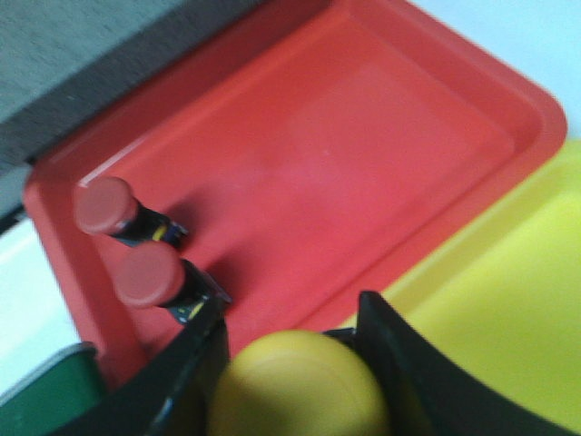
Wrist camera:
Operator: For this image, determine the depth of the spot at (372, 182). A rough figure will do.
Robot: The spot at (372, 182) sits about 32 centimetres away.
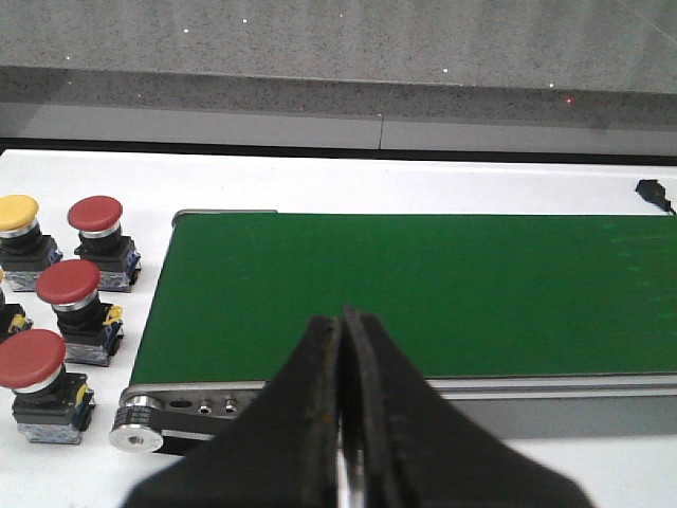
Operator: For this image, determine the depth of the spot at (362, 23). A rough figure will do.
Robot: The spot at (362, 23) sits about 66 centimetres away.
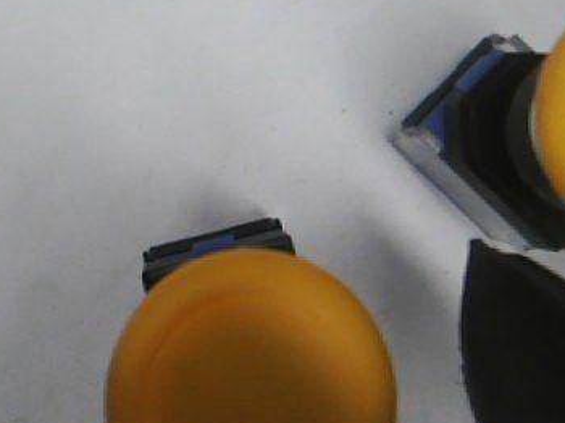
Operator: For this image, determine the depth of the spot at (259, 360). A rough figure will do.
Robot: The spot at (259, 360) sits about 11 centimetres away.
